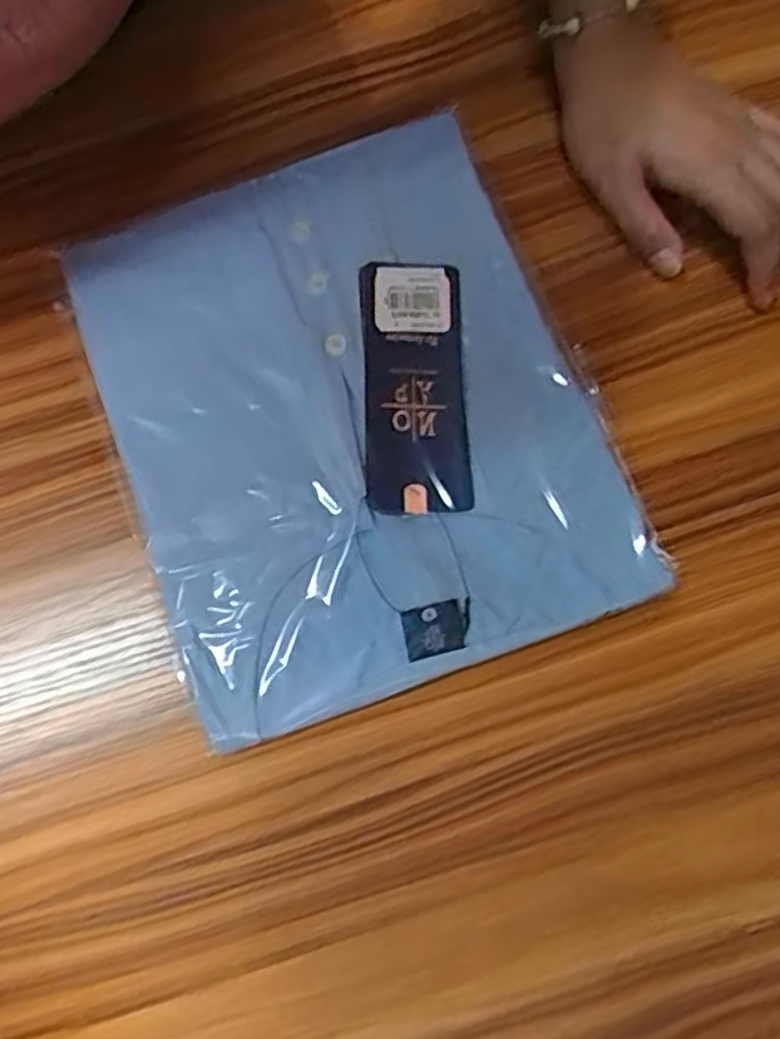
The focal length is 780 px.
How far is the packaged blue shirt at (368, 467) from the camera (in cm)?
36.2
